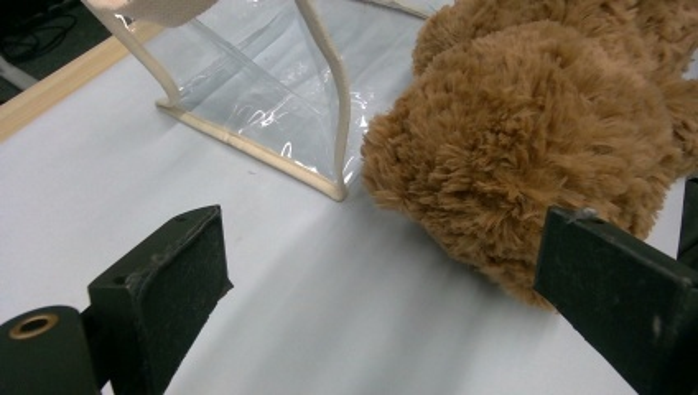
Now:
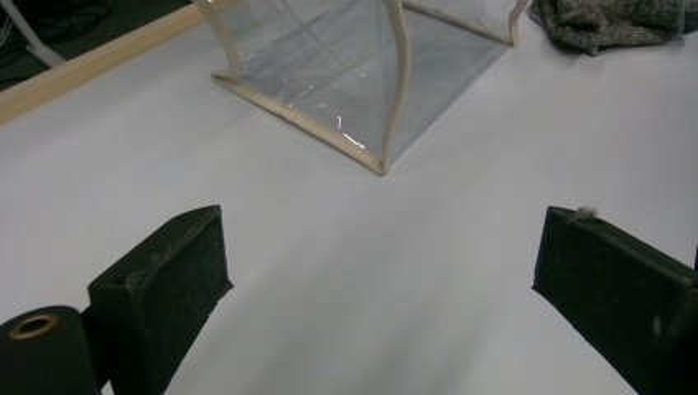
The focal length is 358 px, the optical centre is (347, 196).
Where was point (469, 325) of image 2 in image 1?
[437, 366]
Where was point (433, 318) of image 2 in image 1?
[398, 363]
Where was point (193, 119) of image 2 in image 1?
[138, 158]
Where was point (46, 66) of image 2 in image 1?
[17, 88]
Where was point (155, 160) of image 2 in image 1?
[100, 210]
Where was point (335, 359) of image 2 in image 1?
out of view
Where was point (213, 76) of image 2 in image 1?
[157, 106]
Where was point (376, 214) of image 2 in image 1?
[334, 248]
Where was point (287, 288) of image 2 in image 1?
[242, 344]
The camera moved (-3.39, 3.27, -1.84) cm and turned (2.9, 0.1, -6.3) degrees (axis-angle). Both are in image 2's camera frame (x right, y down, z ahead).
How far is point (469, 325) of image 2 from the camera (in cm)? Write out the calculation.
Match in image 1: (437, 366)
Lens distortion: small
Without the rotation = (437, 366) rotated by (-2.9, -0.1, 6.3) degrees = (418, 398)
Shift in y = 398 − 325 = 73 px
Pixels from centre = 398 − 196 = 202 px
Depth = (focal length × move down − pixels from centre × move ahead) / shift = (358 × 3.27 − 202 × (-1.84)) / 73 = (1170.66 − (-371.68)) / 73 = 1542.34 / 73 = 21.1 cm
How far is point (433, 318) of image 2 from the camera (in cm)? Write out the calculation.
Match in image 1: (398, 363)
Lens distortion: small
Without the rotation = (398, 363) rotated by (-2.9, -0.1, 6.3) degrees = (379, 390)
Shift in y = 390 − 318 = 72 px
Pixels from centre = 390 − 196 = 194 px
Depth = (focal length × move down − pixels from centre × move ahead) / shift = (358 × 3.27 − 194 × (-1.84)) / 72 = (1170.66 − (-356.96)) / 72 = 1527.62 / 72 = 21.2 cm
